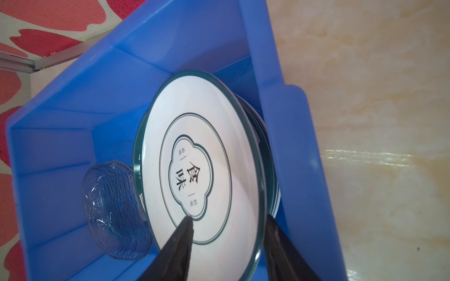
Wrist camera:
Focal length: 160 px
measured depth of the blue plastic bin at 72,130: 26 centimetres
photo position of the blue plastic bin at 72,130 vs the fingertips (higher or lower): higher
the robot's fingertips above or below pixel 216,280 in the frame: above
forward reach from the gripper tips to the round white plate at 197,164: 6 centimetres
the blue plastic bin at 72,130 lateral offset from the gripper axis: 25 centimetres to the left
